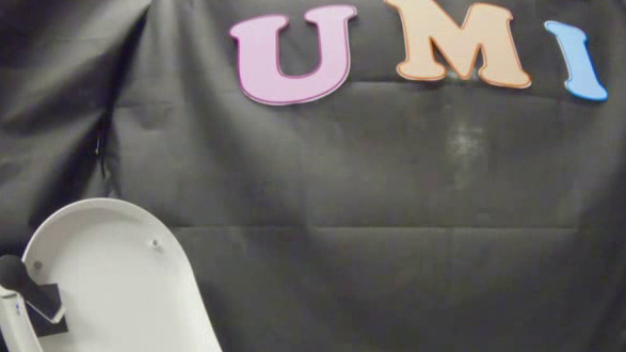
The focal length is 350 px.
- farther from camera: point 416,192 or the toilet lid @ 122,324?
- Point 416,192.
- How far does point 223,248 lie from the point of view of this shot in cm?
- 77.4 centimetres.
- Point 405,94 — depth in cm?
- 74.6 centimetres.
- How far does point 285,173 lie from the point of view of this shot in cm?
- 77.2 centimetres.
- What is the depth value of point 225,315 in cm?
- 75.0 centimetres.
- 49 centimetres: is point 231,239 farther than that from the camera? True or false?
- True.
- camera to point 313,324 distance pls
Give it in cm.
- 71.1 centimetres.
